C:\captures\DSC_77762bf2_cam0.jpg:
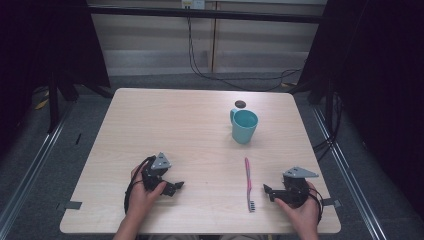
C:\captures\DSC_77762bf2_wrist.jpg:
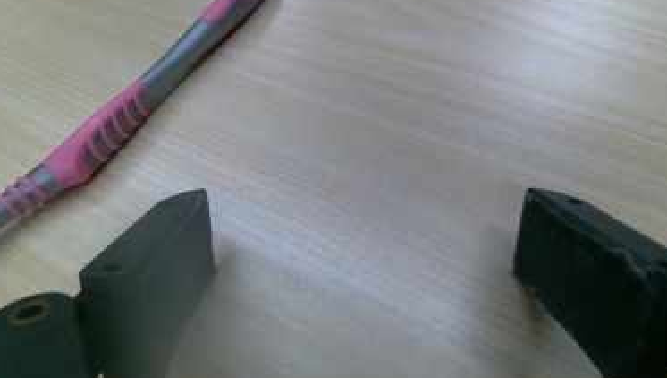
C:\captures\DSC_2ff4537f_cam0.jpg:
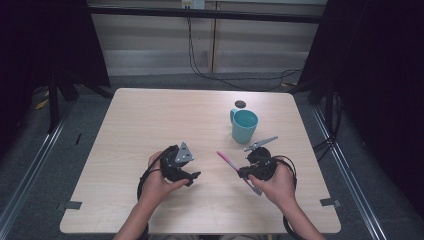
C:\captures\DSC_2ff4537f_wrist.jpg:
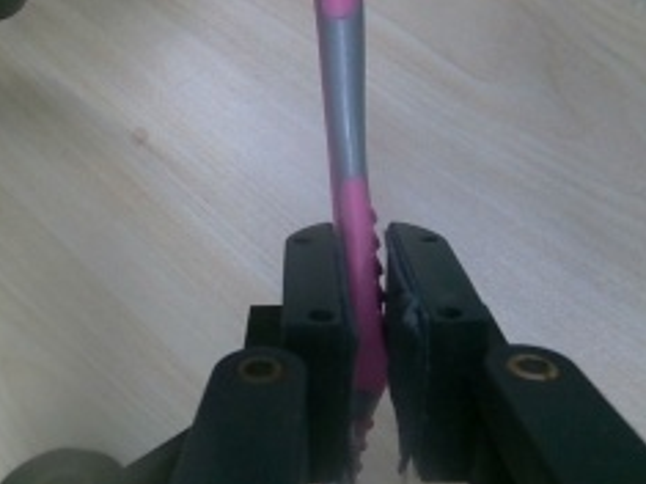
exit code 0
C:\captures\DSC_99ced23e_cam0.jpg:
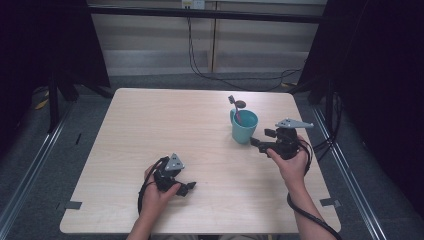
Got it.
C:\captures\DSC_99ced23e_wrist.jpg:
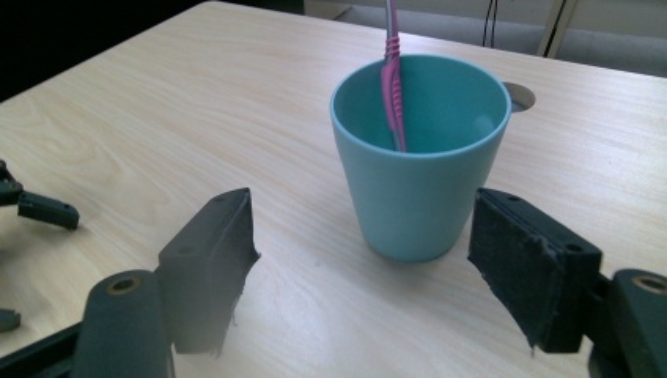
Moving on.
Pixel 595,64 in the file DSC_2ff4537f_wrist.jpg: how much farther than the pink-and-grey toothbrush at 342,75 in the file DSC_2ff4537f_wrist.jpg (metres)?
0.084 metres

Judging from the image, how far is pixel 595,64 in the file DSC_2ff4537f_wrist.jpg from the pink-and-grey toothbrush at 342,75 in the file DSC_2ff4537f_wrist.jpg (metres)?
0.119 metres

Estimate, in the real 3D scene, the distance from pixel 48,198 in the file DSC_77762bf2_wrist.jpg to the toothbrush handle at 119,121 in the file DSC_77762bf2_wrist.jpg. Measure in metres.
0.030 metres

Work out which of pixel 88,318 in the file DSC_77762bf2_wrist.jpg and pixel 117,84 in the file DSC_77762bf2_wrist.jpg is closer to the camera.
pixel 88,318 in the file DSC_77762bf2_wrist.jpg

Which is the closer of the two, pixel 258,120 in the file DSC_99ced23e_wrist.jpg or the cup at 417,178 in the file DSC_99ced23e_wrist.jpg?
the cup at 417,178 in the file DSC_99ced23e_wrist.jpg

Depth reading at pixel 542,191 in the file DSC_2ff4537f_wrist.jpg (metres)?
0.175 metres

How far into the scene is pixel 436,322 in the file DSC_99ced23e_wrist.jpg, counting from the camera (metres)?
0.194 metres

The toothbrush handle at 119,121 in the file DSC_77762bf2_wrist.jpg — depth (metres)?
0.119 metres

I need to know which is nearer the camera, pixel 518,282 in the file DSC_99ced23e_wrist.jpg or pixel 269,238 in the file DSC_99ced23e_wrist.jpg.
pixel 518,282 in the file DSC_99ced23e_wrist.jpg

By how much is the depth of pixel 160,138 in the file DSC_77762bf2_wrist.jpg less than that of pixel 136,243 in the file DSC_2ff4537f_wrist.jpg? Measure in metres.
0.066 metres

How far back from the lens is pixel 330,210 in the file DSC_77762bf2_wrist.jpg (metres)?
0.111 metres

